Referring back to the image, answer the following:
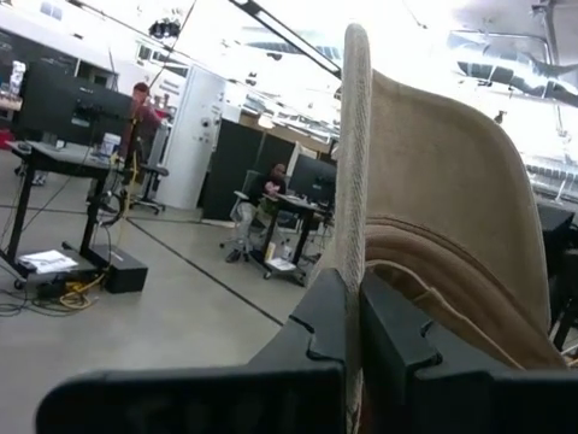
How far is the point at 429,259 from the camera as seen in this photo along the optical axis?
0.146m

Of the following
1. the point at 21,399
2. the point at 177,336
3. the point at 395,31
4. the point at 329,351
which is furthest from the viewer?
the point at 395,31

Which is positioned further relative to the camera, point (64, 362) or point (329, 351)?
point (64, 362)

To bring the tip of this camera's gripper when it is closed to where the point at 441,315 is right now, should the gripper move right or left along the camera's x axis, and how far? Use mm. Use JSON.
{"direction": "right", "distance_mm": 36}

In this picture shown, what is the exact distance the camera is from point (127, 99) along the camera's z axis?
308.3 centimetres

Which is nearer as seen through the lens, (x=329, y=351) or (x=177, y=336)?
(x=329, y=351)

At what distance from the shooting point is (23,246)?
3.175 metres

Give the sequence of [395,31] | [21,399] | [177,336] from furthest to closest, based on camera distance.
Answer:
[395,31]
[177,336]
[21,399]

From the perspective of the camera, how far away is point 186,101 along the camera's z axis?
5664 mm

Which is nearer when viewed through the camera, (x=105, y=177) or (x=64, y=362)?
(x=64, y=362)

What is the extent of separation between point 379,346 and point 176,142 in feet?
19.612

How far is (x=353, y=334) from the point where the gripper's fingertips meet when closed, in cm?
2.0

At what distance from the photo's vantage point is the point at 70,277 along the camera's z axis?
2.941 metres

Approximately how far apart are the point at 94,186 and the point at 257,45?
11.063 feet

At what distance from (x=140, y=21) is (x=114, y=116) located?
3022 millimetres

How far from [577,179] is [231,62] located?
4717 mm

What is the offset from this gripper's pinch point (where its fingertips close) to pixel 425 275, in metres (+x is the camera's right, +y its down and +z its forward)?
(0.033, 0.002, 0.035)

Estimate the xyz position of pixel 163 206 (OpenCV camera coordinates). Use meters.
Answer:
(-1.844, -0.148, 5.908)

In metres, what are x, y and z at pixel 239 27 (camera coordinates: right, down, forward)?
(-0.691, -2.658, 5.534)

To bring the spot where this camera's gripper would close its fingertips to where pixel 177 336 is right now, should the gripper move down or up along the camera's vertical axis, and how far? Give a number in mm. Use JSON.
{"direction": "down", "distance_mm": 813}

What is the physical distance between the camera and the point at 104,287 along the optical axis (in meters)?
3.157

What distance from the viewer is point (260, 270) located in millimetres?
4761

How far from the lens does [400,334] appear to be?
6.9 centimetres

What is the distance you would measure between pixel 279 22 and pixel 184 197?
277.7 cm

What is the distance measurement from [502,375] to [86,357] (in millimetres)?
2638

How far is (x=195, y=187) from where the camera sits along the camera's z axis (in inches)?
233.78

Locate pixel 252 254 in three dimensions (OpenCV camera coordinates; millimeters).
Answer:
(-442, 469, 4851)
